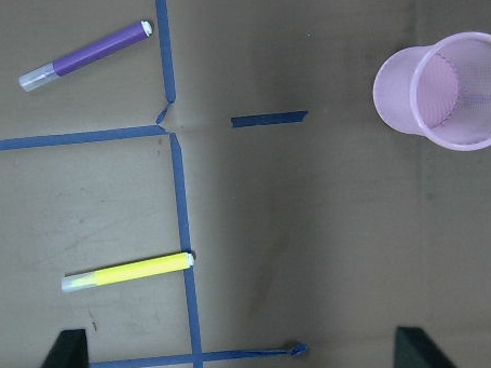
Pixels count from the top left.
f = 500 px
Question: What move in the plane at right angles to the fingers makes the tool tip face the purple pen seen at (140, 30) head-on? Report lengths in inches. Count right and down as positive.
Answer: -2.8, -5.5

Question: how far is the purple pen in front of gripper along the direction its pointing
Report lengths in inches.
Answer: 12.5

